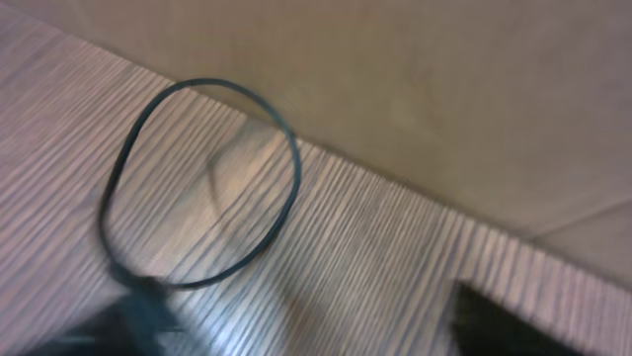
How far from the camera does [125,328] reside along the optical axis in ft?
0.23

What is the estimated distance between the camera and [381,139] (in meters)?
0.20

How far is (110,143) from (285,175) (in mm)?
140

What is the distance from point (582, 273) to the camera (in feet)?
0.66

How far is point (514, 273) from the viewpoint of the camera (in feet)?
0.67

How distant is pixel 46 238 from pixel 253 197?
142 millimetres

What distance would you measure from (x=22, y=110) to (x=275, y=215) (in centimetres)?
23.2

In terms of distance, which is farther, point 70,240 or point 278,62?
point 70,240

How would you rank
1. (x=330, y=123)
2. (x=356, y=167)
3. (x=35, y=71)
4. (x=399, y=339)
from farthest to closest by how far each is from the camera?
1. (x=35, y=71)
2. (x=356, y=167)
3. (x=330, y=123)
4. (x=399, y=339)

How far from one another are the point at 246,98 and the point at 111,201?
0.12 meters

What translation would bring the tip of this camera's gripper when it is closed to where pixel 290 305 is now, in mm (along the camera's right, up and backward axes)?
(-14, -44, -102)

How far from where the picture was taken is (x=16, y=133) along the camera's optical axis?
0.25m

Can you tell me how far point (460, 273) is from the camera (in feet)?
0.67

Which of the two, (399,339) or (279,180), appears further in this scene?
(279,180)

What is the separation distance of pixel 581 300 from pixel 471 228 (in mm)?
74

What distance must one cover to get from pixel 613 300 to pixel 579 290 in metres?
0.02

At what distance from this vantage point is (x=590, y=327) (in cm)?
18.9

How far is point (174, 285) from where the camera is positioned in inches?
7.98

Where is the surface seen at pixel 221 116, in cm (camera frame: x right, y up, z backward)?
(-7.3, 4.8, -25.6)

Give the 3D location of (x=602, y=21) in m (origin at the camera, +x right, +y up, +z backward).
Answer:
(0.092, 0.049, -0.101)

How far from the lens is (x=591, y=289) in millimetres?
198

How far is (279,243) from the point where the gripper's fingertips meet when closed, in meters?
0.12

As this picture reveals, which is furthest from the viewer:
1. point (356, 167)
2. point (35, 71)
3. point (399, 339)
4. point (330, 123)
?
point (35, 71)

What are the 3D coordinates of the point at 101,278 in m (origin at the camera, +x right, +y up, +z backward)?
(-0.137, -0.065, -0.205)

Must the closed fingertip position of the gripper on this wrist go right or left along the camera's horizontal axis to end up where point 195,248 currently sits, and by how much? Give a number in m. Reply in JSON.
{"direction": "left", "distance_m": 0.078}

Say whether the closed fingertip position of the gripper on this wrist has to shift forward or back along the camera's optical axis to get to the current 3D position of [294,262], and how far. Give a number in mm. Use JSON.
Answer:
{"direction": "forward", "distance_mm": 113}
